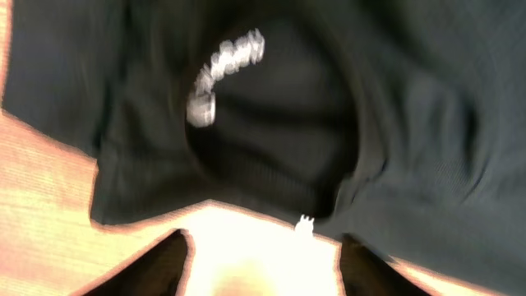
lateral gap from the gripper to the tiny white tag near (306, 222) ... 1.2 inches to the right
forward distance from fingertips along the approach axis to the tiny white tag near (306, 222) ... 2.8 inches
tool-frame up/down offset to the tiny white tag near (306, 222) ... 2.1 inches down
